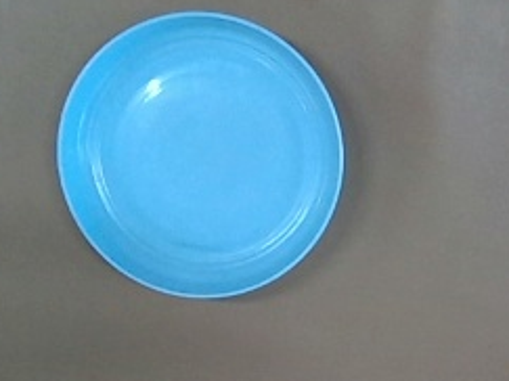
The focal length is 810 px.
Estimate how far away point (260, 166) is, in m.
0.583
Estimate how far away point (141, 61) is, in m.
0.565
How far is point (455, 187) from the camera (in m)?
0.592
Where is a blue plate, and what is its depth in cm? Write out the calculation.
Pixel: (200, 153)
Edge pixels: (57, 155), (344, 155)
Size in pixels = 344 - 57 = 287 px
Actual size ≈ 19.9 cm
Distance from the camera = focal length * actual size / size in pixels = 810 * 19.9 / 287 = 56.2 cm
